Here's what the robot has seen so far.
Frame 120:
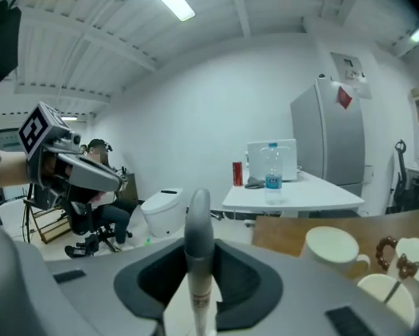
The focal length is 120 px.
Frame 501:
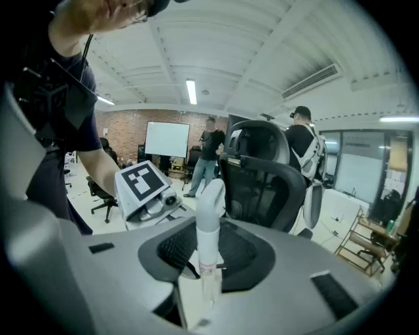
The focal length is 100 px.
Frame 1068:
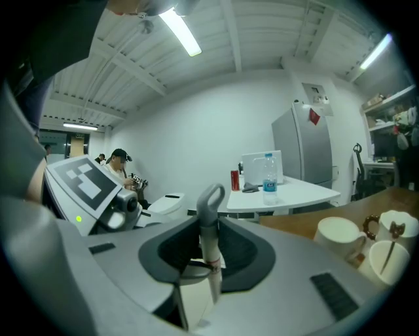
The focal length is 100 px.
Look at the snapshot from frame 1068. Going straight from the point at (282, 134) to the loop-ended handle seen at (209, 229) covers 1.40 m.
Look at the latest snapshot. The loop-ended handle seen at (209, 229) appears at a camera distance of 0.10 m.
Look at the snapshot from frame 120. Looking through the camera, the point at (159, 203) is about 1.34 m away.
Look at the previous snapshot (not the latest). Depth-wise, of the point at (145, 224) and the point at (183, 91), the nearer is the point at (145, 224).
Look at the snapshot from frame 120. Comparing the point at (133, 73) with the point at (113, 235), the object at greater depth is the point at (133, 73).
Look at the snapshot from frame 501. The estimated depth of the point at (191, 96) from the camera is 2.29 m.
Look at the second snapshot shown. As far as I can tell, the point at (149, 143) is 2.51 m from the camera.
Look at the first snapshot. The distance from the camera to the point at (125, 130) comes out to 2.38 m.
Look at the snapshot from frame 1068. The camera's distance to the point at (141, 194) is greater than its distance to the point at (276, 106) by 0.91 m.
